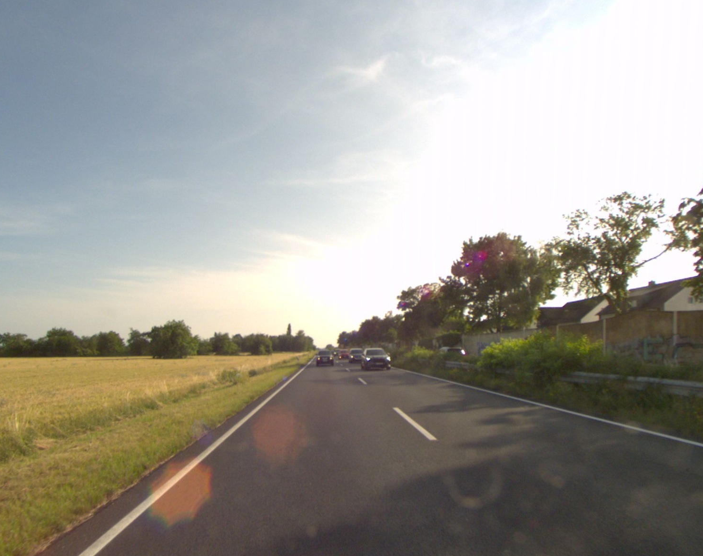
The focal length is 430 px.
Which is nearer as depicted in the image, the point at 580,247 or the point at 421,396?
the point at 421,396

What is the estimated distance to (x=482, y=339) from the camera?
5367cm

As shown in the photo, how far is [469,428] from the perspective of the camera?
8.62 metres

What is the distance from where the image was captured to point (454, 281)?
63.0 meters

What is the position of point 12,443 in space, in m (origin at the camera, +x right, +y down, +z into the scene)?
(-7.74, 3.72, 8.91)

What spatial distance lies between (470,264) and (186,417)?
54445 millimetres

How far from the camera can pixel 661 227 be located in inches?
1280

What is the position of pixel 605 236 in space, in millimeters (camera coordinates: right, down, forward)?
(18539, -2744, 34193)

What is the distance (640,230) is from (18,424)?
4296cm

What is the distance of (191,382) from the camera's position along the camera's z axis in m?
24.9

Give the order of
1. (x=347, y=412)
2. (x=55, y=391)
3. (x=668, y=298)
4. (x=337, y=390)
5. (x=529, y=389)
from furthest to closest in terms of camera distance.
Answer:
1. (x=668, y=298)
2. (x=55, y=391)
3. (x=337, y=390)
4. (x=529, y=389)
5. (x=347, y=412)

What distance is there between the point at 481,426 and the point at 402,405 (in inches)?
142

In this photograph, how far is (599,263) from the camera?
116 ft

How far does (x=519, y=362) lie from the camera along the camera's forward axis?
1453 centimetres

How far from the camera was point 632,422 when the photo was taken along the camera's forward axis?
8.89 meters

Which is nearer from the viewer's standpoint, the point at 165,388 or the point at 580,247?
the point at 165,388

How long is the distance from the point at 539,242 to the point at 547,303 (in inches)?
401

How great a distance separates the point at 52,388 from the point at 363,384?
17.0 meters

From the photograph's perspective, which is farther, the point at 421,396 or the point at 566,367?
the point at 421,396

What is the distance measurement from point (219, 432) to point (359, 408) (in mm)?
4508

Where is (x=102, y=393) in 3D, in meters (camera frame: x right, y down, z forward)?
(-11.42, 5.23, 18.53)

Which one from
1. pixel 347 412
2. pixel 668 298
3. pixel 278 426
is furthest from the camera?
pixel 668 298

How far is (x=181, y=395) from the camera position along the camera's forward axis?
2104 cm
